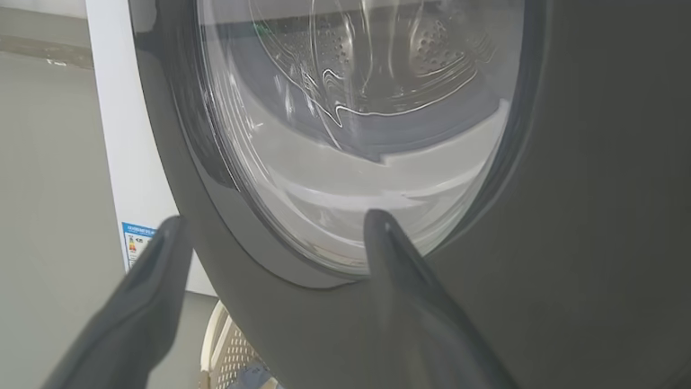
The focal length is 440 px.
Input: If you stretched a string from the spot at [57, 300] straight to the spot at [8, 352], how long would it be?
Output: 0.090 m.
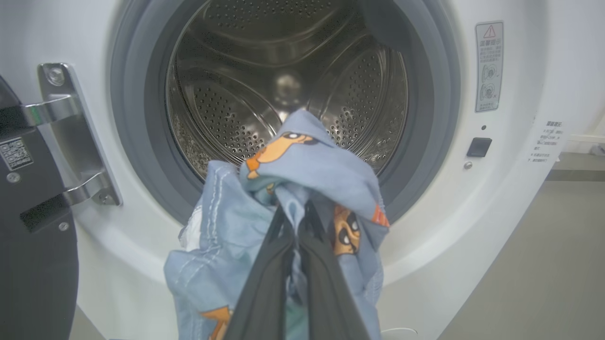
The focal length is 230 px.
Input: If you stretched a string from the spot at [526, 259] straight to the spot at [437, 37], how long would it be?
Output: 0.868 m.
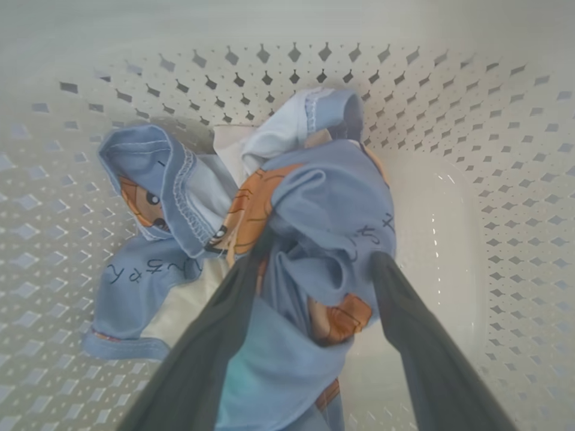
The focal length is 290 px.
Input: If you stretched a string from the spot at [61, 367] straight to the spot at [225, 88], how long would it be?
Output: 0.145 m.
